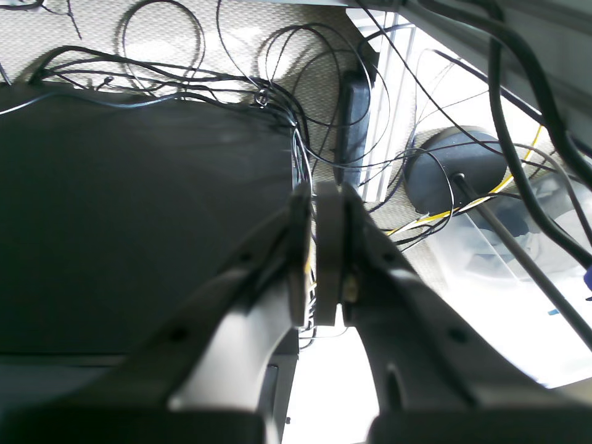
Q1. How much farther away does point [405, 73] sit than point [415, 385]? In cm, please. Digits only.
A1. 46.8

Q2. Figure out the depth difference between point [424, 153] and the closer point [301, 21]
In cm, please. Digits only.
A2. 12.1

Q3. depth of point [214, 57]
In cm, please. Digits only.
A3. 55.6

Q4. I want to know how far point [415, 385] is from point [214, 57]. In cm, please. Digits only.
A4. 59.7

